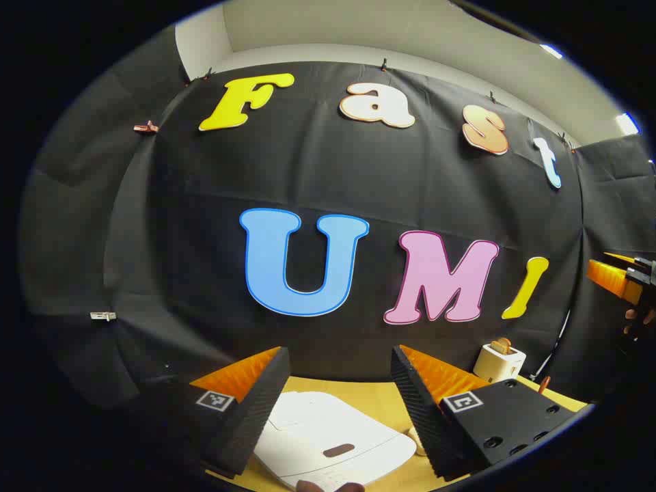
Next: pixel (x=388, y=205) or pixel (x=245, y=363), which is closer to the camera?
pixel (x=245, y=363)
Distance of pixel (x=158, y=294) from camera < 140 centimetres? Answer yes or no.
yes
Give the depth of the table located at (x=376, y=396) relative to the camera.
55.8 centimetres
